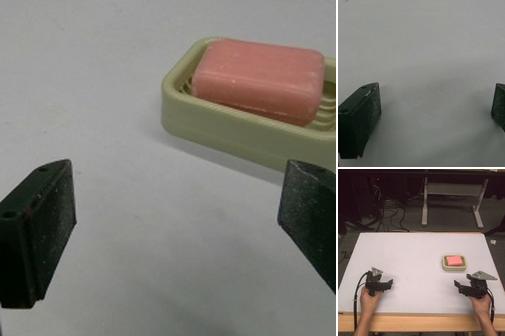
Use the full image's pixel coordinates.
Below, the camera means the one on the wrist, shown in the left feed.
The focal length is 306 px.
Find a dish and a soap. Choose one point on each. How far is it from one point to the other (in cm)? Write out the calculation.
Dish: at (248, 136), depth: about 18.6 cm
Soap: at (258, 79), depth: about 18.1 cm
Difference in the image plane: about 3.4 cm
Depth difference = 18.6 - 18.1 = 0.5 cm
Straight-line distance = sqrt(difference in the image plane^2 + depth difference^2) = sqrt(3.4^2 + 0.5^2) = 3.4 cm
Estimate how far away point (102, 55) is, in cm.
29.6
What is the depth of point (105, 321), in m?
0.145
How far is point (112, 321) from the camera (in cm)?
14.5
